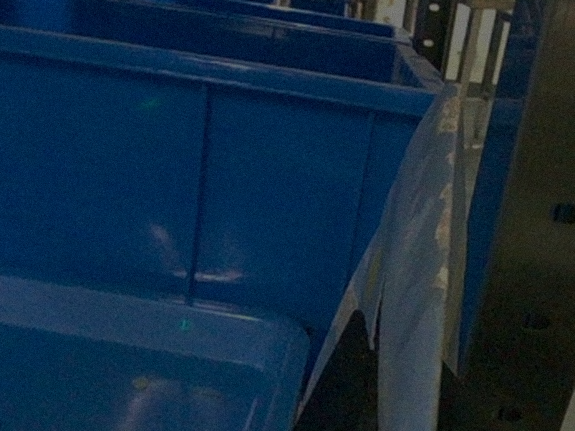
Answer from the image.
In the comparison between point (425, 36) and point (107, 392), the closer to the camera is point (107, 392).
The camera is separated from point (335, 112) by 38.4cm.
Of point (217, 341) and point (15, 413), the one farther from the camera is point (217, 341).
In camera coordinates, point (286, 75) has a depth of 37.6cm.
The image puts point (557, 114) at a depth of 24.6cm.
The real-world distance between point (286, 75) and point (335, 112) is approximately 3.6cm.
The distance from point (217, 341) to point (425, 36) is 57.1cm.
